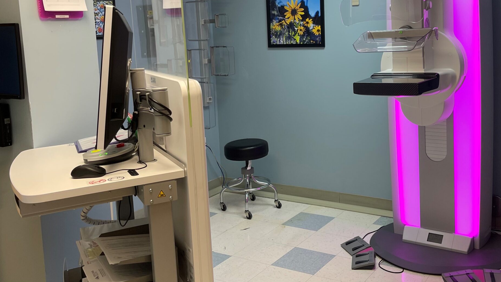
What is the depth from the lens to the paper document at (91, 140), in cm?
217.0
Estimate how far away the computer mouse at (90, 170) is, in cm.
172.0
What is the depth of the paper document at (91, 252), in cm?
193.8
